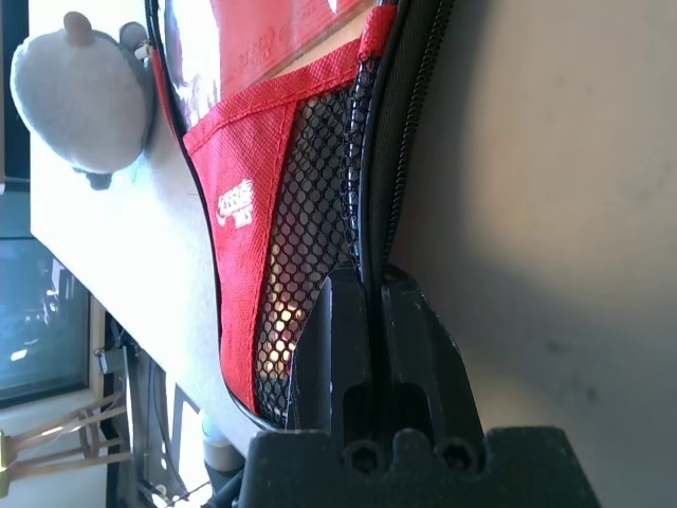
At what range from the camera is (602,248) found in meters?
0.094

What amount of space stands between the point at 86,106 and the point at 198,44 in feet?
0.312

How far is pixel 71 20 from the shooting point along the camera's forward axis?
0.798 ft

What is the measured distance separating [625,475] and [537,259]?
54mm

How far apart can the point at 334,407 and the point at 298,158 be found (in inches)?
3.60

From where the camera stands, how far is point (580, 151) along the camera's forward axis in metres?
0.095

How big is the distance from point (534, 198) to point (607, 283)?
26 mm

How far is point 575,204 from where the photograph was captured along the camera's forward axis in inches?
3.81

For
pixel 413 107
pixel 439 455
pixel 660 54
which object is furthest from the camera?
pixel 413 107

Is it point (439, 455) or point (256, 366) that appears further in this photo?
point (256, 366)

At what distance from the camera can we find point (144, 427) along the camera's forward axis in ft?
6.478

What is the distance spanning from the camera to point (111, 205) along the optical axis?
377 millimetres

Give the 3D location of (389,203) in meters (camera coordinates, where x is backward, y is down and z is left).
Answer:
(-0.117, -0.014, -0.017)

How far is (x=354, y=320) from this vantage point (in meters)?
0.098

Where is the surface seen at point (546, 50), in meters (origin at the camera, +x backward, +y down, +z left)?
(-0.100, -0.050, -0.052)

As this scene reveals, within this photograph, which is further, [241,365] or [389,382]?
[241,365]

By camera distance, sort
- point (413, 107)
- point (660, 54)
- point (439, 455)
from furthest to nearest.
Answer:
1. point (413, 107)
2. point (660, 54)
3. point (439, 455)

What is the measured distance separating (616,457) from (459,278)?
0.057 meters

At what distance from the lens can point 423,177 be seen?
0.130 meters

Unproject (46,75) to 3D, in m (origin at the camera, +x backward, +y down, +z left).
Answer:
(-0.250, -0.108, 0.174)

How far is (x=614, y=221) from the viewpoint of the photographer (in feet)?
0.300

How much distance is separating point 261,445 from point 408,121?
93 millimetres

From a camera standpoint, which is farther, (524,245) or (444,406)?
(524,245)
